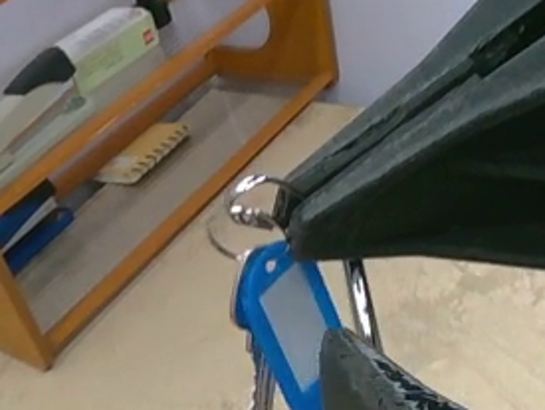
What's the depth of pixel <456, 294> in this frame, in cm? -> 60.6cm, roughly.
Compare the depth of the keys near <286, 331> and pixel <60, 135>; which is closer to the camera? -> The keys near <286, 331> is the nearer one.
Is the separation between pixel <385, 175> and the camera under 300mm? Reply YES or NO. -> YES
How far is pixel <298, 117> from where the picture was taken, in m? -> I'd say 0.869m.
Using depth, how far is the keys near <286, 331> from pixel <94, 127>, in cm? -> My estimate is 50.0cm.
